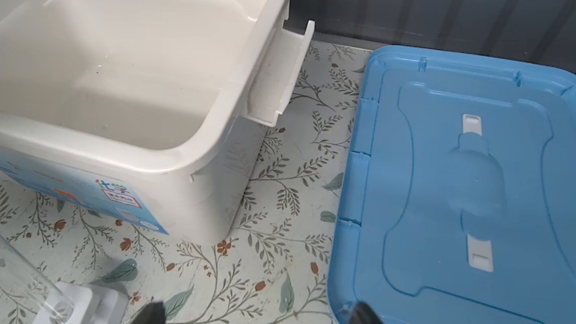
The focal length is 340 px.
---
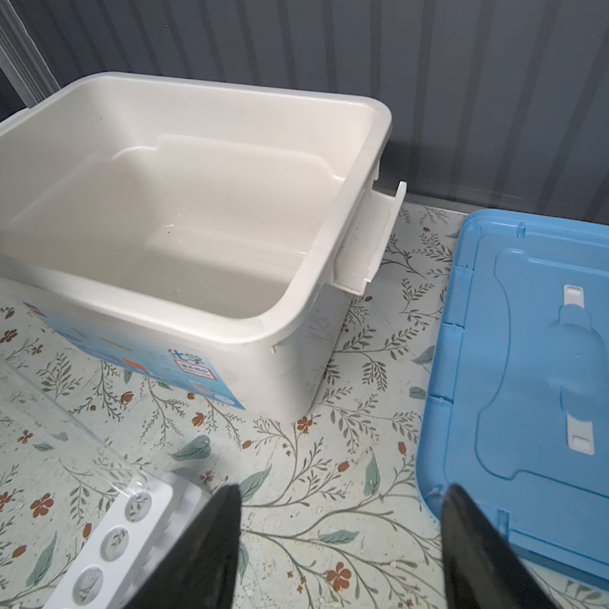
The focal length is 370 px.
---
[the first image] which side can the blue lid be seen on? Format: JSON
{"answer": "right"}

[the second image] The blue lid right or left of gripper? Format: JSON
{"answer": "right"}

